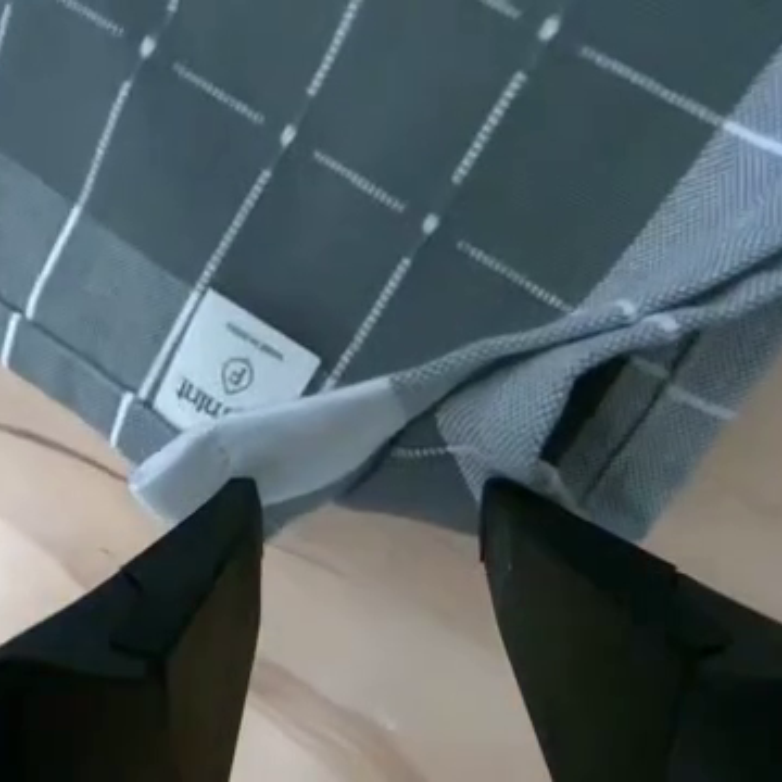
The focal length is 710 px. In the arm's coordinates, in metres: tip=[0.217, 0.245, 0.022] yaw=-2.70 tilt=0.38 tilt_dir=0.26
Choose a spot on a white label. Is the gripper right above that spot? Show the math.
White label: pixel (242, 368)
Where the gripper would land: (408, 473)
Error right in the picture ≈ -0.037 m
Error up in the picture ≈ 0.014 m
Picture right, in the arm's axes = (cos(yaw), sin(yaw)) = (cos(-2.70), sin(-2.70)) = (-0.904, -0.427)
Picture up, in the arm's axes = (-sin(yaw), cos(yaw)) = (0.427, -0.904)
Move = error right × picture right + error up × picture up = -0.037 × (-0.904, -0.427) + 0.014 × (0.427, -0.904) = (0.039, 0.003) m
New position = tip + move = (0.217, 0.245) + (0.039, 0.003) = (0.256, 0.248) m
Length of the move = √(0.039² + 0.003²) = 0.039 m
Lined up (within 0.02 m)? 0.039 ≥ 0.02, so no
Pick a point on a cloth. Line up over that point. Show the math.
Cloth: pixel (507, 192)
Where the gripper would land: (408, 473)
Error right in the picture ≈ 0.011 m
Error up in the picture ≈ 0.048 m
Picture right, in the arm's axes = (cos(yaw), sin(yaw)) = (cos(-2.70), sin(-2.70)) = (-0.904, -0.427)
Picture up, in the arm's axes = (-sin(yaw), cos(yaw)) = (0.427, -0.904)
Move = error right × picture right + error up × picture up = 0.011 × (-0.904, -0.427) + 0.048 × (0.427, -0.904) = (0.011, -0.048) m
New position = tip + move = (0.217, 0.245) + (0.011, -0.048) = (0.228, 0.197) m
Length of the move = √(0.011² + (-0.048)²) = 0.049 m
Already lined up (within 0.02 m)? 0.049 ≥ 0.02, so no
